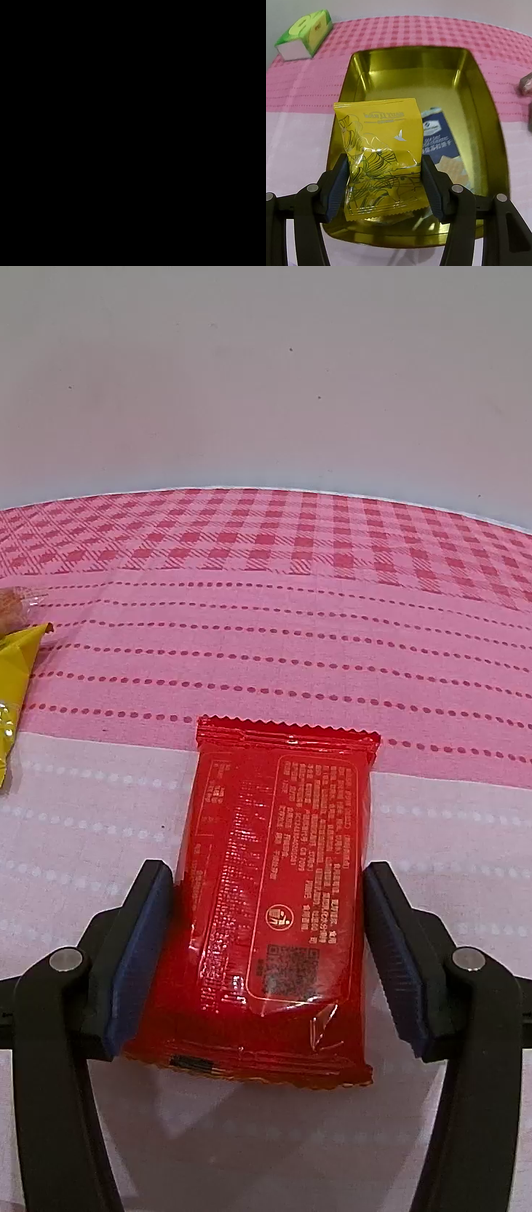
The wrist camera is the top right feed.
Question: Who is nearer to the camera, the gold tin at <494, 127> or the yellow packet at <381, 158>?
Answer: The yellow packet, by the look of it.

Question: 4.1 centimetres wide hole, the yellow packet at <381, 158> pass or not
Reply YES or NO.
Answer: NO.

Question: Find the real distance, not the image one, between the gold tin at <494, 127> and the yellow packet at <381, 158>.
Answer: Just about 12.9 centimetres.

